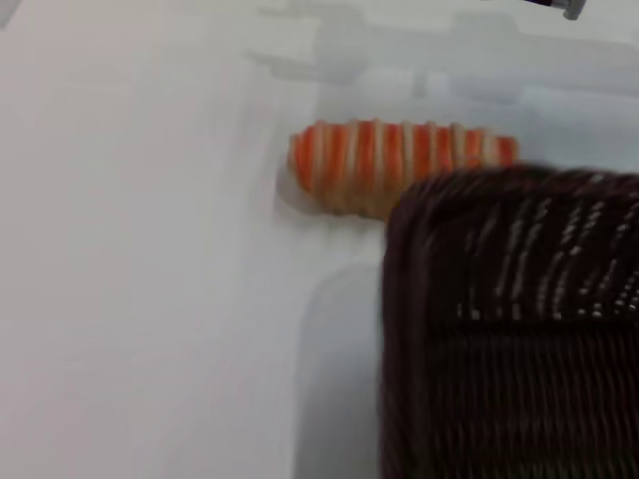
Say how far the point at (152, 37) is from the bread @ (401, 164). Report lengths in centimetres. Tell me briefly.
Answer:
Looks like 27.8 centimetres.
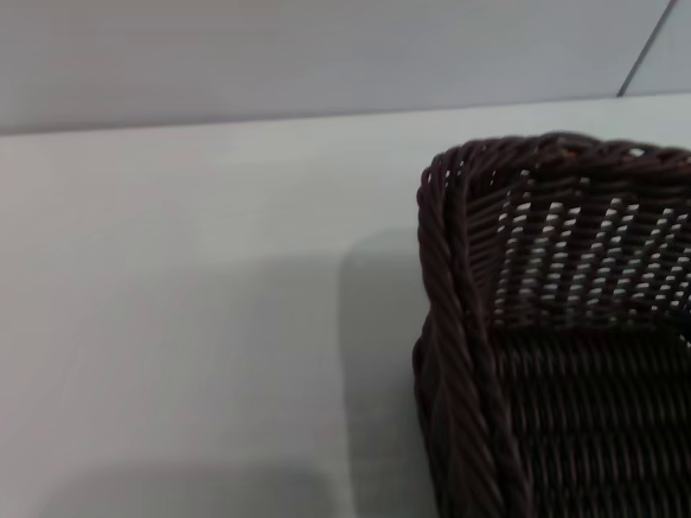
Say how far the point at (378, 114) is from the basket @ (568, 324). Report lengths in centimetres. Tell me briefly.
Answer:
Looks like 19.6 centimetres.
